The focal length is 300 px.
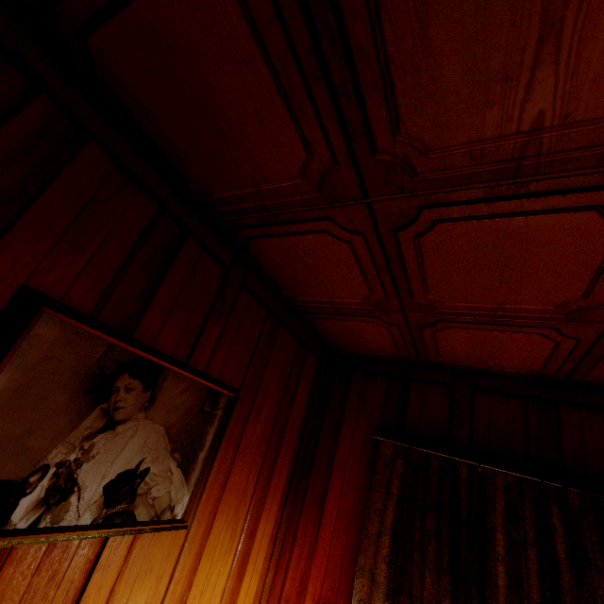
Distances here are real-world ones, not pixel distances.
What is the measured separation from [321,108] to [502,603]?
2320mm

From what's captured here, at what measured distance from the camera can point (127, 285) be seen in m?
1.11

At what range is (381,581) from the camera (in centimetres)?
171

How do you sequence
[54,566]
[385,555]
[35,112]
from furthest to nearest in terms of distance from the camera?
[385,555]
[54,566]
[35,112]

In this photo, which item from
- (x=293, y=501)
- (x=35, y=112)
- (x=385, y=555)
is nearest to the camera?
(x=35, y=112)

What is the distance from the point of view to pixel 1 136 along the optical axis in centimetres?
80

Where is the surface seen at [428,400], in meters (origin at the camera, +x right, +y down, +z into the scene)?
(0.92, 0.71, 2.19)

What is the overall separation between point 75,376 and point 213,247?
76 cm

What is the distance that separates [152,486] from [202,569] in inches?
25.1

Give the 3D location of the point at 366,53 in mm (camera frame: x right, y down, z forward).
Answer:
(146, -560, 681)

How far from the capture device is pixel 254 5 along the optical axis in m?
0.66

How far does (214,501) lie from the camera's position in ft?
5.02

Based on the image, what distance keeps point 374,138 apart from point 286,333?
4.67 feet

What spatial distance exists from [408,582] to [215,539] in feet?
3.69

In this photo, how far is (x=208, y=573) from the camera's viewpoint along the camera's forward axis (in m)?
1.51

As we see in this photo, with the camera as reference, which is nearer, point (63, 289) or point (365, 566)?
point (63, 289)

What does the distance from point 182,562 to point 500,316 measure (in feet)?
6.11

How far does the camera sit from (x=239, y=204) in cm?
126

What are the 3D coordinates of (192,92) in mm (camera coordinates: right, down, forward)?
(-322, -611, 883)

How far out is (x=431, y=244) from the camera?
3.78 feet

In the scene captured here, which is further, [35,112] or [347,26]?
[35,112]

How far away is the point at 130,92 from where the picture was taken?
36.9 inches

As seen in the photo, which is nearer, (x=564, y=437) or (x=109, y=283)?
(x=109, y=283)
